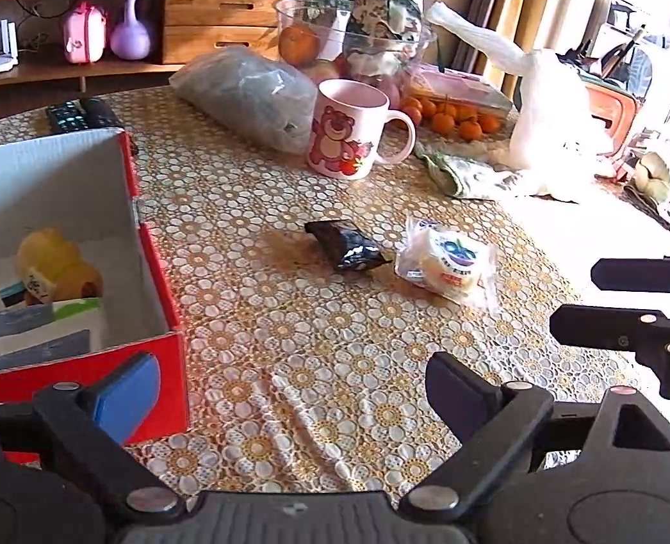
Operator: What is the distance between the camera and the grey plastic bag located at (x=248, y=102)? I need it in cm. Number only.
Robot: 53.7
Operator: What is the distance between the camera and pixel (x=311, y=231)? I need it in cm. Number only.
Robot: 44.1
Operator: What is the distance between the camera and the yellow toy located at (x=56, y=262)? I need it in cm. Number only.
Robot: 29.4
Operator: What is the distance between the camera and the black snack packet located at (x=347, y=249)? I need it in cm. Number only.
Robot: 41.4
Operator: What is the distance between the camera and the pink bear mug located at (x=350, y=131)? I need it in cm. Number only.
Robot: 50.4
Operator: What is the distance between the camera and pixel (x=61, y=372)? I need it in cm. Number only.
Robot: 19.1
